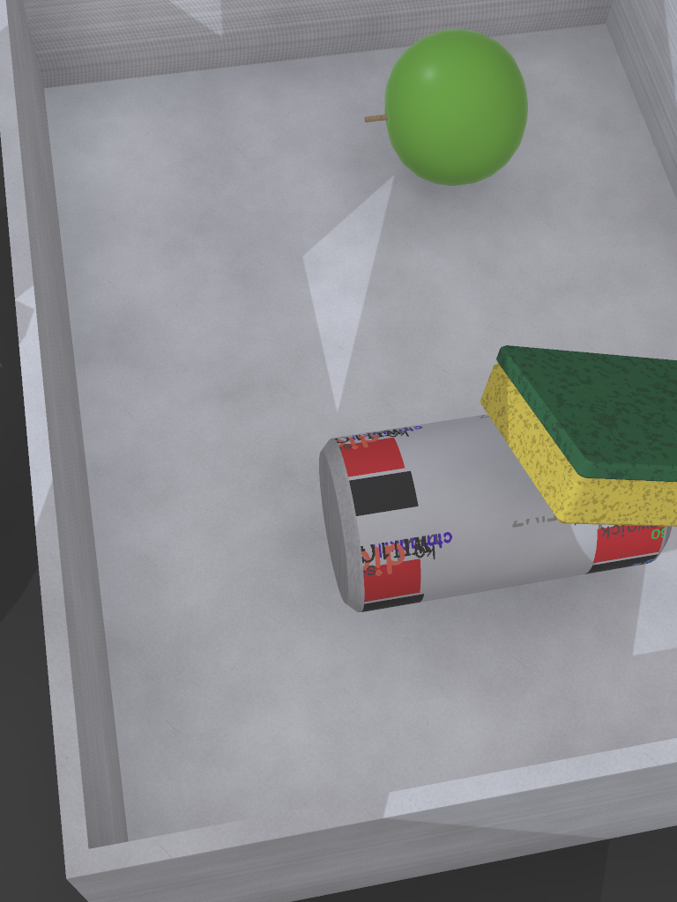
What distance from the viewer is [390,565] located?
0.439m

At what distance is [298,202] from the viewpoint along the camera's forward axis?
58.0cm

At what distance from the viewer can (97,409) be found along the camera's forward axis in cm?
52.4

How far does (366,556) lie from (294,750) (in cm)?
8.2

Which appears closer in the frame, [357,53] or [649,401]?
[649,401]

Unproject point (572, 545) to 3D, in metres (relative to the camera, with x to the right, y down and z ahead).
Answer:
(0.085, 0.034, 0.449)

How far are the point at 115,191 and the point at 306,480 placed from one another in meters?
0.174

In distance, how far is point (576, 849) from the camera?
45.0cm

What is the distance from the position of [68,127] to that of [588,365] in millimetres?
302

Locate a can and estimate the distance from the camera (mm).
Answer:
[452, 518], 438 mm

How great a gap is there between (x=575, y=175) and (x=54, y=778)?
36.0cm

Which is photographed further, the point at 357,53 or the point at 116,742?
the point at 357,53

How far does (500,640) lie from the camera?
48.3 cm

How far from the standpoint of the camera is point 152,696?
0.467 m

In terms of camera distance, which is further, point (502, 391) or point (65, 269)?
point (65, 269)

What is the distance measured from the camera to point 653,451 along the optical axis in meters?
0.385

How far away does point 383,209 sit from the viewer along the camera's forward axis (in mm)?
580

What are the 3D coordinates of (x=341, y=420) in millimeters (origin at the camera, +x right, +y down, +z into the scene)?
(1, -13, 526)
